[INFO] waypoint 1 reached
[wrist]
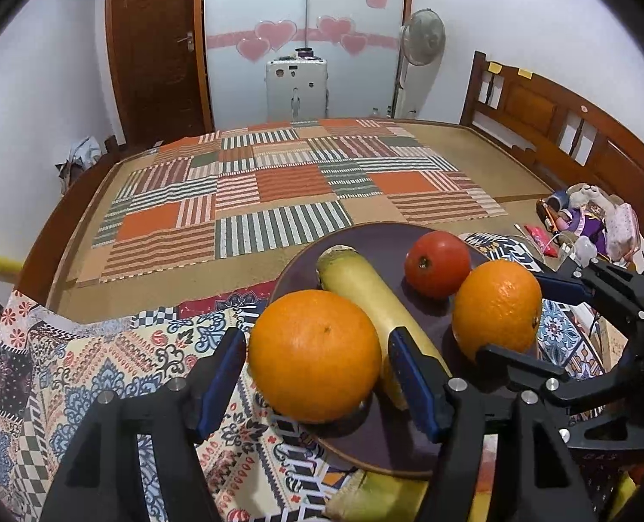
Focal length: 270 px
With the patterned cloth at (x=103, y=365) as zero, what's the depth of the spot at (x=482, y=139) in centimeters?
102.3 centimeters
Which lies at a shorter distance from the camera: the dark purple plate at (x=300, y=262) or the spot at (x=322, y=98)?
the dark purple plate at (x=300, y=262)
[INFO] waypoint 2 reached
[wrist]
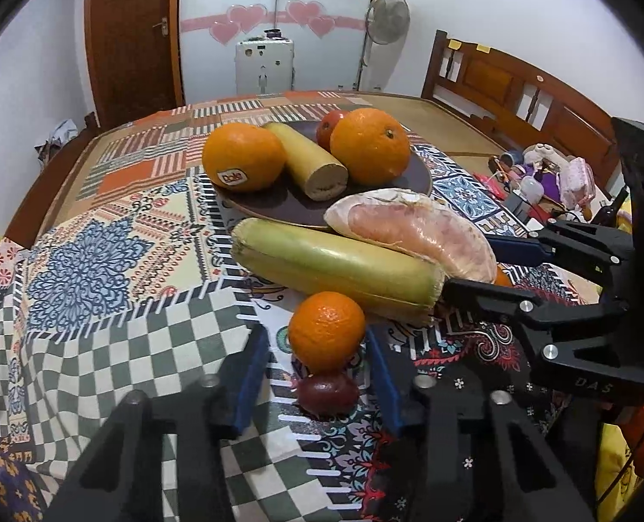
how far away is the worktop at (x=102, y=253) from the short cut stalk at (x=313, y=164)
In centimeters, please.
18.7 centimeters
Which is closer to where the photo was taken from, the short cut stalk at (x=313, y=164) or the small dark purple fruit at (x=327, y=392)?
the small dark purple fruit
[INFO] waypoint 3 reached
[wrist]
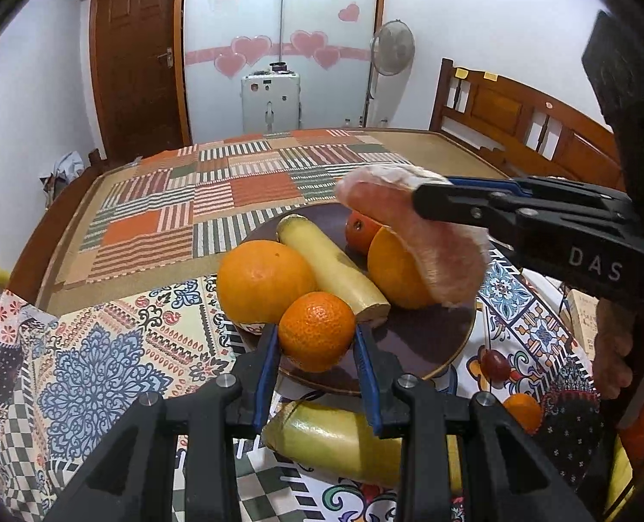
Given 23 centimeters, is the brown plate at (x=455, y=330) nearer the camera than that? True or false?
true
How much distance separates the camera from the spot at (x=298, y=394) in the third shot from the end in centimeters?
9.4 centimeters
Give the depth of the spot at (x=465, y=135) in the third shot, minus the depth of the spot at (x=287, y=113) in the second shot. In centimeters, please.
39.1 centimeters
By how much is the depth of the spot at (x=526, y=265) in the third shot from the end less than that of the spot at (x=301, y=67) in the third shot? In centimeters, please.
134.9 centimeters
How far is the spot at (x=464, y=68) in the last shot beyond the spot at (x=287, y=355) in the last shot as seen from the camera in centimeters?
92.7 centimeters
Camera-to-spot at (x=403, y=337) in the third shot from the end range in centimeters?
10.3 centimeters
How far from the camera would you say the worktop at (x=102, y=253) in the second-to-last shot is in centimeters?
16.2 centimeters
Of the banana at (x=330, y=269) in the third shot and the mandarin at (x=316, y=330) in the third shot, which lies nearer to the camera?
the mandarin
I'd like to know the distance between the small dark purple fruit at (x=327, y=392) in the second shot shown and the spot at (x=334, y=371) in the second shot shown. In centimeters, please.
1.1 centimeters
